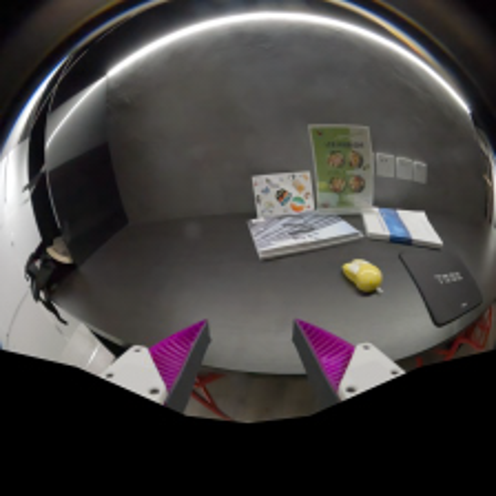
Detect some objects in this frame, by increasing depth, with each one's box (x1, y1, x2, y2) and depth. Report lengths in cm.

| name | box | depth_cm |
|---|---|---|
| yellow computer mouse | [343, 259, 383, 292] | 32.8 |
| white book | [363, 208, 443, 248] | 49.4 |
| magazine | [308, 124, 374, 215] | 52.5 |
| white book | [248, 213, 363, 259] | 53.0 |
| white wall socket | [376, 153, 394, 177] | 55.1 |
| white card with pictures | [252, 170, 314, 217] | 66.1 |

